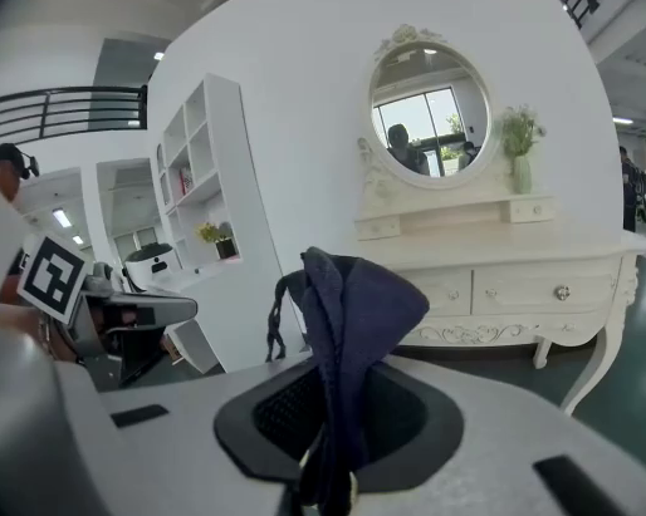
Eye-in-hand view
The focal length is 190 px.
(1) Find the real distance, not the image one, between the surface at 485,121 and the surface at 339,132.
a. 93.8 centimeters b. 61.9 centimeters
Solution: b. 61.9 centimeters
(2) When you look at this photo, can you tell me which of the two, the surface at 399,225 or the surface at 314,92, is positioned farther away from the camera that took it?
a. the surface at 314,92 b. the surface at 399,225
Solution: a. the surface at 314,92
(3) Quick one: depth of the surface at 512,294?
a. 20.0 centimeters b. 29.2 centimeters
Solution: b. 29.2 centimeters
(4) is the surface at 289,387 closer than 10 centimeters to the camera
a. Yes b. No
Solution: a. Yes
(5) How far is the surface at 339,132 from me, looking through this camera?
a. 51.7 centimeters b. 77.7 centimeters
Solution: b. 77.7 centimeters
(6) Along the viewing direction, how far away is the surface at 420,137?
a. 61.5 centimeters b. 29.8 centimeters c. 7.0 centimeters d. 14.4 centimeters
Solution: a. 61.5 centimeters
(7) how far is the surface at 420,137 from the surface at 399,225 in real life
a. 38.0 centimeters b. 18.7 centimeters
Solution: a. 38.0 centimeters
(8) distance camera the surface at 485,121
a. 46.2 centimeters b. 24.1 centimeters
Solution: a. 46.2 centimeters
